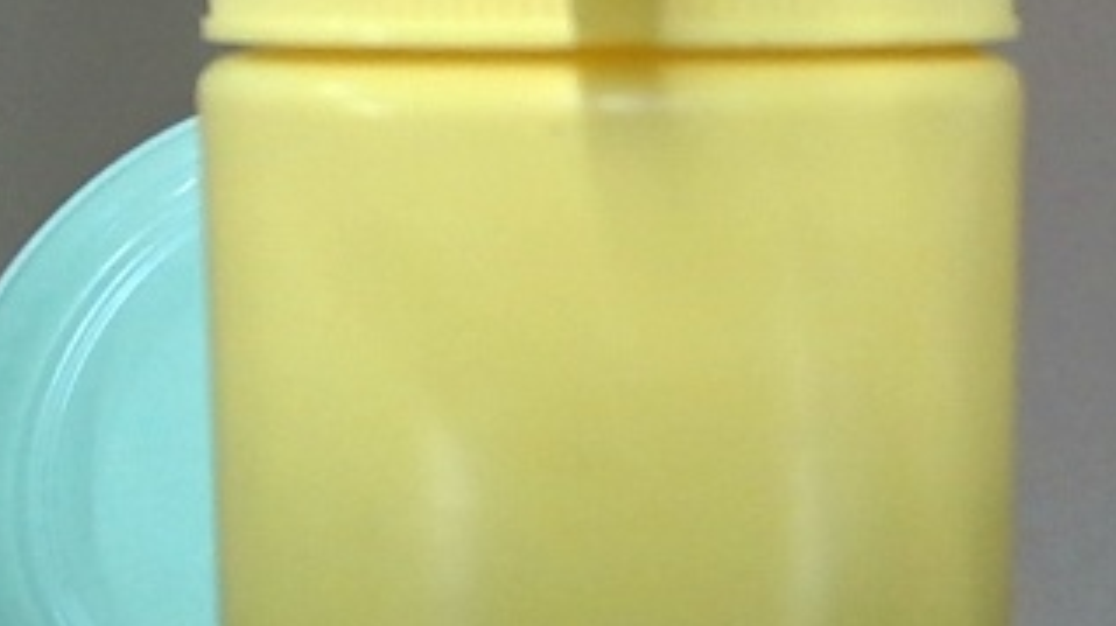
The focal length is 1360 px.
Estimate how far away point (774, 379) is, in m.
0.08
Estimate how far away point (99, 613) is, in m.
0.36
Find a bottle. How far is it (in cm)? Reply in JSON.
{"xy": [617, 347], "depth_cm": 7.8}
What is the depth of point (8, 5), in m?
0.48
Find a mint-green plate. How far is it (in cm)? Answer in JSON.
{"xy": [64, 487], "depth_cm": 37.7}
